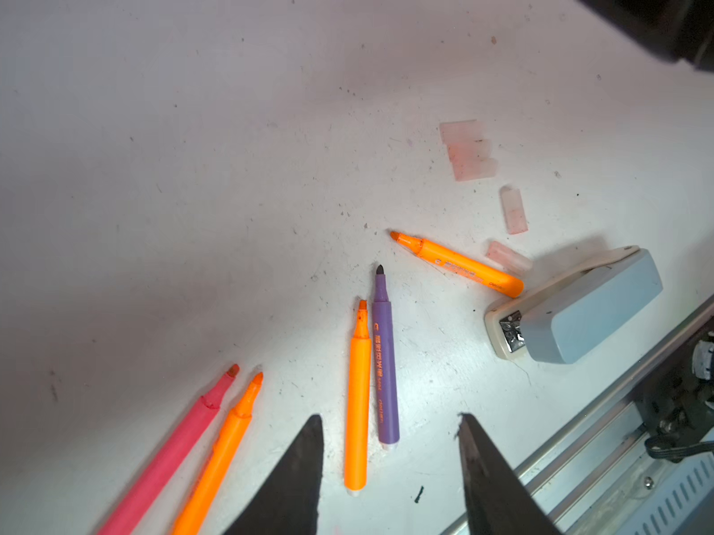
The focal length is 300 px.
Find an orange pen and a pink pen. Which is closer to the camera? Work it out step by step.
Orange pen: pixel (430, 251), depth ≈ 23.6 cm
Pink pen: pixel (126, 515), depth ≈ 17.2 cm
Comparison: 17.2 < 23.6
Closer to the camera: pink pen
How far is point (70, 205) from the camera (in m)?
0.19
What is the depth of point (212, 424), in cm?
19.5
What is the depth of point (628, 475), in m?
0.27
